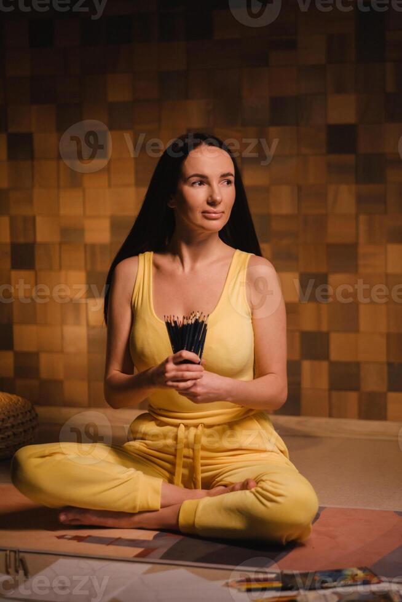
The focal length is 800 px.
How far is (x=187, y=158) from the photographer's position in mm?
2379

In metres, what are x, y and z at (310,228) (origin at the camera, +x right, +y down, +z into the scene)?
(0.48, -0.31, 3.49)

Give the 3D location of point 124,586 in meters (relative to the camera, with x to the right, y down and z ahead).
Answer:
(-0.18, 0.68, 1.90)

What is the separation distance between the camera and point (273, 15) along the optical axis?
11.2 feet

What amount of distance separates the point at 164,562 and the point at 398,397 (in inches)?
68.4

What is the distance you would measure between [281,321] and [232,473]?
0.47 m

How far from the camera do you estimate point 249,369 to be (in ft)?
7.91

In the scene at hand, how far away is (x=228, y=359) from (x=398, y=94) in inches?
64.3

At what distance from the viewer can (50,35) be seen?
12.0 ft

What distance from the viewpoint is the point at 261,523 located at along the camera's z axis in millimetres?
2113

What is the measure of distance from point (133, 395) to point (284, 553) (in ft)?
2.01

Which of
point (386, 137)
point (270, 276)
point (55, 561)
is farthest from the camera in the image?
point (386, 137)

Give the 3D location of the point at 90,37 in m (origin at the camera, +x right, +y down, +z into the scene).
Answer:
(-0.50, -1.19, 3.63)

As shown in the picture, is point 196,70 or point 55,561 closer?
point 55,561

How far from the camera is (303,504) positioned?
2.12 metres

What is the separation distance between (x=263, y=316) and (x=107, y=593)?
0.92 m

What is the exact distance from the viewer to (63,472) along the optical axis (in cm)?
226

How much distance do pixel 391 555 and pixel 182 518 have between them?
57cm

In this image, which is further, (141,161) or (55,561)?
(141,161)

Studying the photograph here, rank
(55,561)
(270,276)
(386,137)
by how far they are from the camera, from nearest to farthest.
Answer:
1. (55,561)
2. (270,276)
3. (386,137)

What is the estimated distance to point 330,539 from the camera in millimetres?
2227

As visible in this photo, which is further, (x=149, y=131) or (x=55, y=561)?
(x=149, y=131)

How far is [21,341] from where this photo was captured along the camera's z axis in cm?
385
